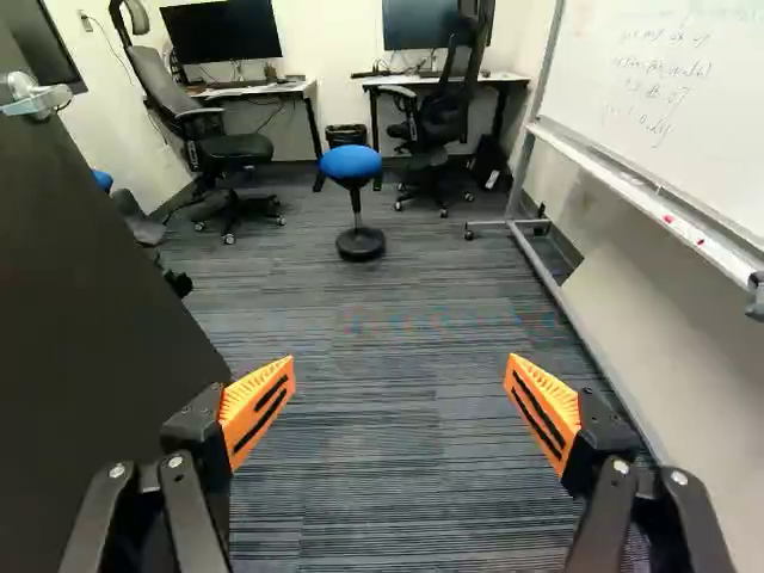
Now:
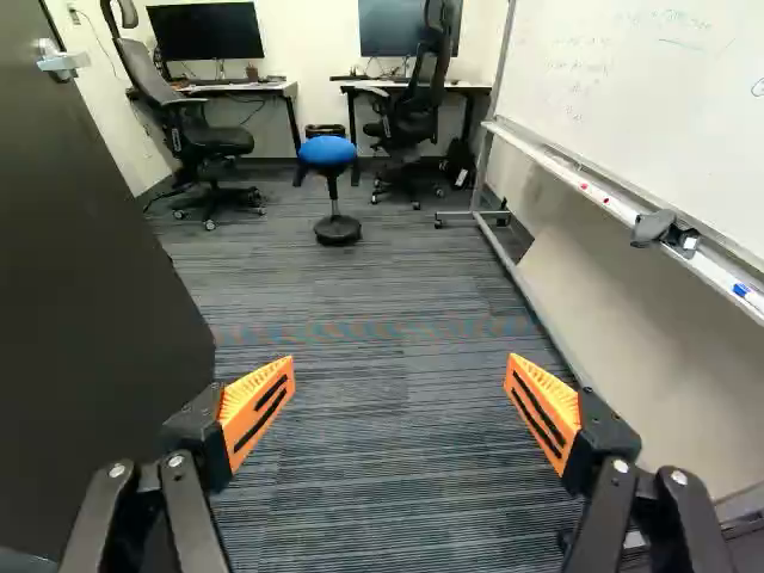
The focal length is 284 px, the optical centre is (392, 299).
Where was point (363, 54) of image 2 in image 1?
[386, 47]
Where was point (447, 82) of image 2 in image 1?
[479, 76]
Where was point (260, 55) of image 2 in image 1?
[278, 54]
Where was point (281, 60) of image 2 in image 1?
[299, 58]
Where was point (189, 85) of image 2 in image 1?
[206, 89]
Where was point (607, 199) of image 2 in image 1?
[702, 241]
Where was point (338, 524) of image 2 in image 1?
out of view
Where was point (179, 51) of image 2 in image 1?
[195, 54]
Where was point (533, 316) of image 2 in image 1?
[580, 349]
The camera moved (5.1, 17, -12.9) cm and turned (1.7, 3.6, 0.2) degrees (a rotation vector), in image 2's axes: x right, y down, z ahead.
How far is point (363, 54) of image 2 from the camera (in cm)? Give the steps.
Match in image 1: (386, 47)
Lens distortion: small
Without the rotation = (386, 47) rotated by (-1.7, -3.6, -0.2) degrees = (368, 61)
Shift in y = 61 − 54 = 7 px, too small to triangulate
Depth by eye ≈ 232.9 cm
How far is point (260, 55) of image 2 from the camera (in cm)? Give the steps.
Match in image 1: (278, 54)
Lens distortion: small
Without the rotation = (278, 54) rotated by (-1.7, -3.6, -0.2) degrees = (259, 62)
Shift in y = 62 − 55 = 7 px, too small to triangulate
Depth by eye ≈ 231.5 cm
